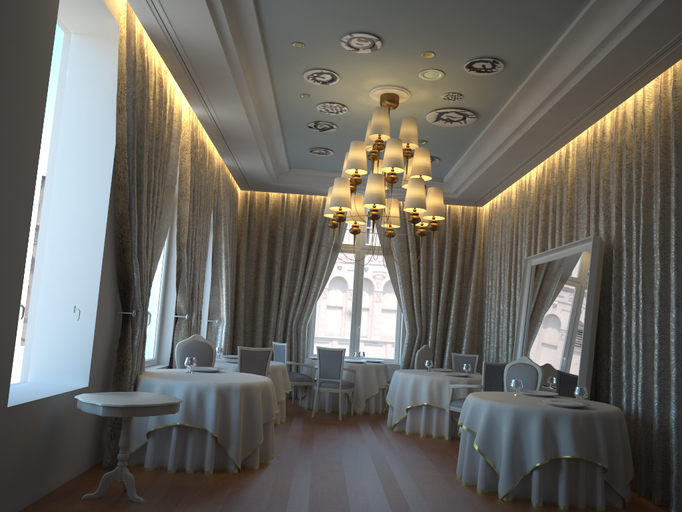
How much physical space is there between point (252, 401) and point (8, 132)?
10.9 ft

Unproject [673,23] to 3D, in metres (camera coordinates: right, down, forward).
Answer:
(2.72, -1.89, 4.82)

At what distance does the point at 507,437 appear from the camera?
5.34 meters

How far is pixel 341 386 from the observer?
30.5ft

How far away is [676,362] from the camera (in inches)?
210

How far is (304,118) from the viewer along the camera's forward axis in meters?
8.33

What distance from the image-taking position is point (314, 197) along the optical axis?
1219cm

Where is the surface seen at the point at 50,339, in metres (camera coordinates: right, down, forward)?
(-2.61, 0.75, 5.32)

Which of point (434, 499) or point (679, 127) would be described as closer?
point (434, 499)

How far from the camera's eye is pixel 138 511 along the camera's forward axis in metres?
4.35

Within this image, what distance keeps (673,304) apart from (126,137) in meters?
5.27

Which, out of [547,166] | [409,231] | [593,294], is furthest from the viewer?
[409,231]

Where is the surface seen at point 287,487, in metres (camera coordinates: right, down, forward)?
(-0.48, 2.05, 5.24)

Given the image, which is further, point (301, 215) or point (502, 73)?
point (301, 215)

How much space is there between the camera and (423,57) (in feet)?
20.5

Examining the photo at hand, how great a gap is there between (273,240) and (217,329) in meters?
2.36

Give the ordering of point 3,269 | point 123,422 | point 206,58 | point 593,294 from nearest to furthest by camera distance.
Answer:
point 3,269 < point 123,422 < point 206,58 < point 593,294

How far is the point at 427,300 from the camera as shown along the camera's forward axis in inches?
471

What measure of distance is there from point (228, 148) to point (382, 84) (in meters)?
3.11

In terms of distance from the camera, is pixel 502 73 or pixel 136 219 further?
pixel 502 73

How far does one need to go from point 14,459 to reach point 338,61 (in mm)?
4812

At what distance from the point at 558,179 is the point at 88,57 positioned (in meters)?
6.17

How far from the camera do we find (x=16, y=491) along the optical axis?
4.12 m
